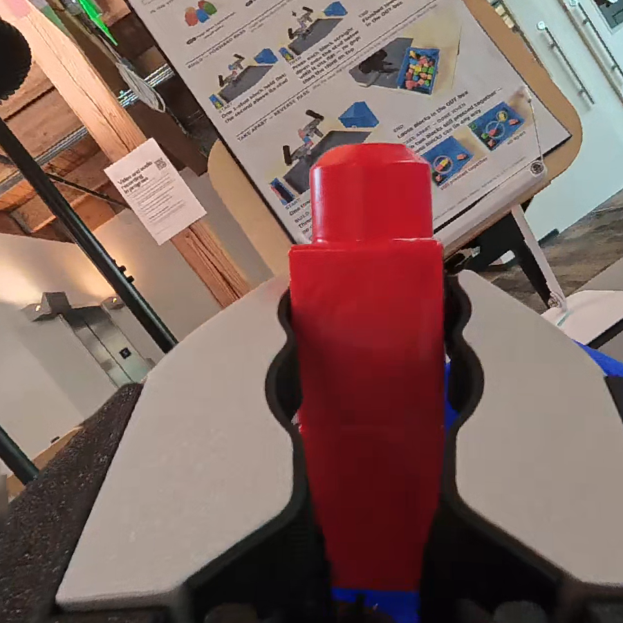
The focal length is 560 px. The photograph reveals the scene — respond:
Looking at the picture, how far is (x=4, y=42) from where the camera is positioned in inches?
63.02

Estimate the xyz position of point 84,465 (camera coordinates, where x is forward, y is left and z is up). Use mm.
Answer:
(83, 31, -22)

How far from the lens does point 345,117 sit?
0.56 m

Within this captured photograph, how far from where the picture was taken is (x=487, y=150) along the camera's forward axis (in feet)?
1.75

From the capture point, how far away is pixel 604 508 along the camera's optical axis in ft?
0.22

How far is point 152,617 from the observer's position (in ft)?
0.21

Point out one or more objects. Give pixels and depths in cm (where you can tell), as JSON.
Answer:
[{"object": "black light stand", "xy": [53, 184]}, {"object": "instruction board", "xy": [344, 55], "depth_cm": 57.6}]

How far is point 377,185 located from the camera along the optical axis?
4.40 inches

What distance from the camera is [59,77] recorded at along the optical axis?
9.146ft

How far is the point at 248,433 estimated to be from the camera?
8.5 cm
